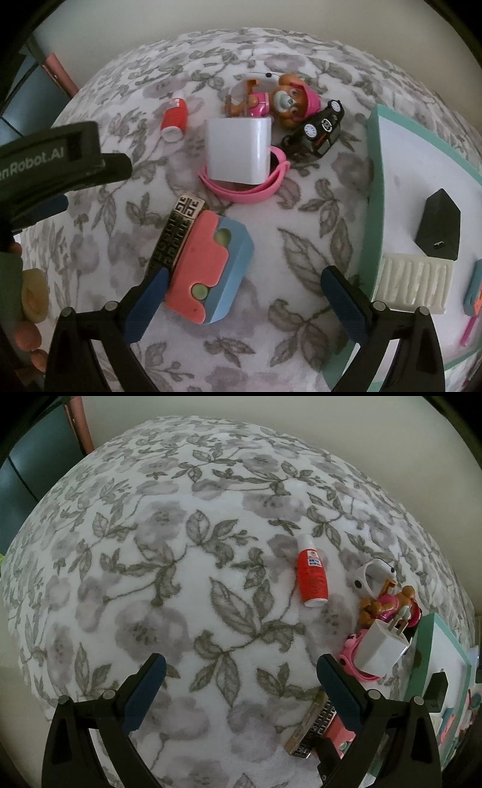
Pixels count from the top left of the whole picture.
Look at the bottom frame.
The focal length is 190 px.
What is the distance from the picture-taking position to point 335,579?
17.5cm

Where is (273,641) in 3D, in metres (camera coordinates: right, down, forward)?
(0.028, 0.032, 0.152)

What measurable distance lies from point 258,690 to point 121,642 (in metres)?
0.13

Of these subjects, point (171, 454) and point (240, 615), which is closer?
point (240, 615)

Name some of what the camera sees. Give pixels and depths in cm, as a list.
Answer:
- white charger cube (381,651): 11.6 cm
- red bottle (312,576): 15.2 cm

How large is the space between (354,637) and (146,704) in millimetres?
171

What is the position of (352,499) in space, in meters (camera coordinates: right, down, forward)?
(0.177, -0.165, 0.219)

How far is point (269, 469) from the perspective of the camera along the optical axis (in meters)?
0.22

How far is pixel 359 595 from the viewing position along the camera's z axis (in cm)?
17.0

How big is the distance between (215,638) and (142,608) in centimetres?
7.3

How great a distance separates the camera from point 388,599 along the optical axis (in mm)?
137

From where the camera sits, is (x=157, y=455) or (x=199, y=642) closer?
(x=199, y=642)

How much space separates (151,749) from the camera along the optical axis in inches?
4.48

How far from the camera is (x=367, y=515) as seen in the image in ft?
0.69

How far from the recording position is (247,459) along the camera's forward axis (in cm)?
23.1

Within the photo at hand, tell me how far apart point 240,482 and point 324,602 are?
184 millimetres

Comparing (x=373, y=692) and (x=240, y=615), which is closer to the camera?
(x=373, y=692)

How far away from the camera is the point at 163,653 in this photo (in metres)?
0.14
